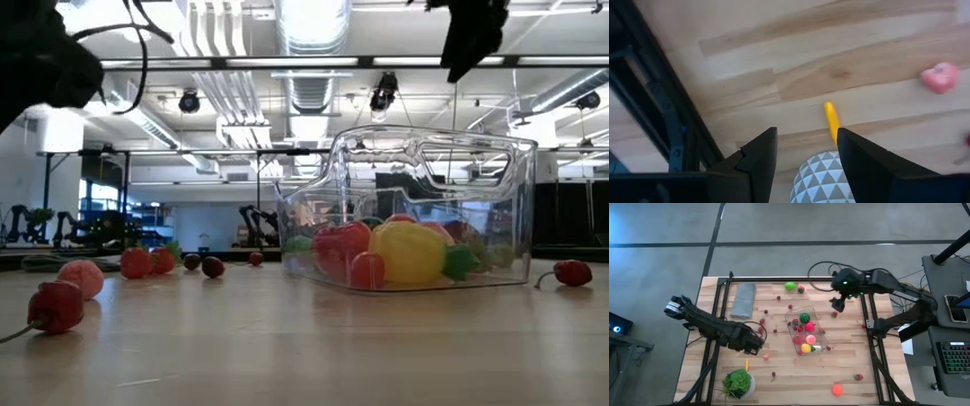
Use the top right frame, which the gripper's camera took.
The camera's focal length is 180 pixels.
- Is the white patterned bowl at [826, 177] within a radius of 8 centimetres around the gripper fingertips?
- Nope
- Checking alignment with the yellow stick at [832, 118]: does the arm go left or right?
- Right
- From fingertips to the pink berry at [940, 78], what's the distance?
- Approximately 13.8 centimetres
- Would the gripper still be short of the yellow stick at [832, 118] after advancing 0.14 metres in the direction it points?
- Nope
